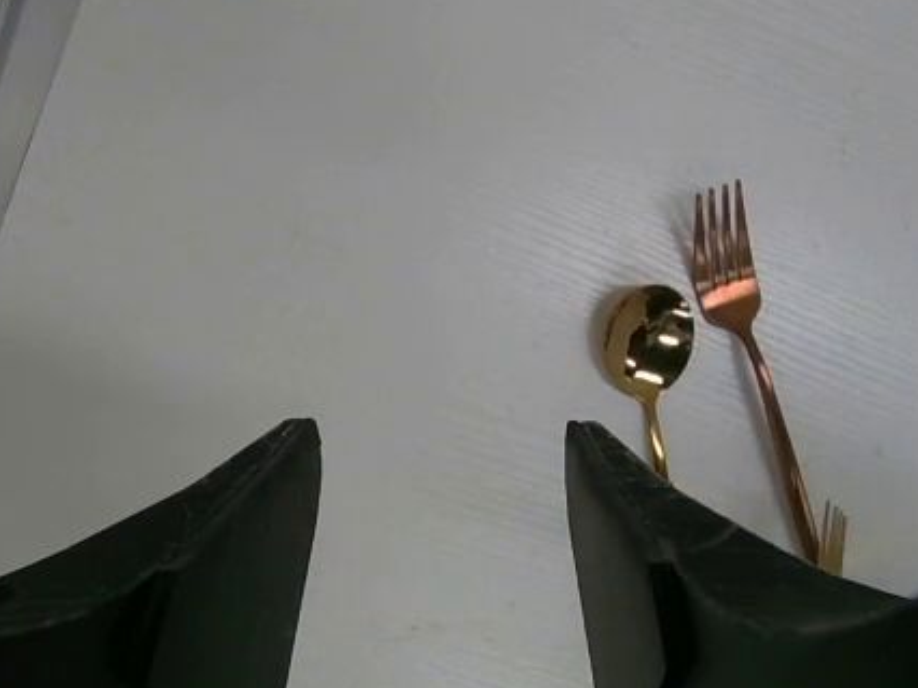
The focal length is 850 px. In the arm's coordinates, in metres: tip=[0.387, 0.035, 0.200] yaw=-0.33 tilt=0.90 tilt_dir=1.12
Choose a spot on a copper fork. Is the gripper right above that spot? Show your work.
Copper fork: at (725, 268)
Where the gripper would land: (384, 388)
Offset right in the picture ≈ 0.140 m
Offset up in the picture ≈ 0.048 m
Picture right, in the arm's axes = (cos(yaw), sin(yaw)) = (cos(-0.33), sin(-0.33)) = (0.946, -0.324)
Picture up, in the arm's axes = (-sin(yaw), cos(yaw)) = (0.324, 0.946)
Move = offset right · picture right + offset up · picture up = 0.140 · (0.946, -0.324) + 0.048 · (0.324, 0.946) = (0.148, 0.000) m
Goal = tip + move = (0.387, 0.035) + (0.148, 0.000) = (0.535, 0.035) m
Length of the move = √(0.148² + 0.000²) = 0.148 m
Lined up (within 0.02 m)? 0.148 ≥ 0.02, so no
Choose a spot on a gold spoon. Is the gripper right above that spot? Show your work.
Gold spoon: at (647, 346)
Where the gripper would land: (384, 388)
Offset right in the picture ≈ 0.102 m
Offset up in the picture ≈ 0.016 m
Picture right, in the arm's axes = (cos(yaw), sin(yaw)) = (cos(-0.33), sin(-0.33)) = (0.946, -0.324)
Picture up, in the arm's axes = (-sin(yaw), cos(yaw)) = (0.324, 0.946)
Move = offset right · picture right + offset up · picture up = 0.102 · (0.946, -0.324) + 0.016 · (0.324, 0.946) = (0.102, -0.018) m
Goal = tip + move = (0.387, 0.035) + (0.102, -0.018) = (0.489, 0.017) m
Length of the move = √(0.102² + (-0.018)²) = 0.104 m
Lined up (within 0.02 m)? 0.104 ≥ 0.02, so no
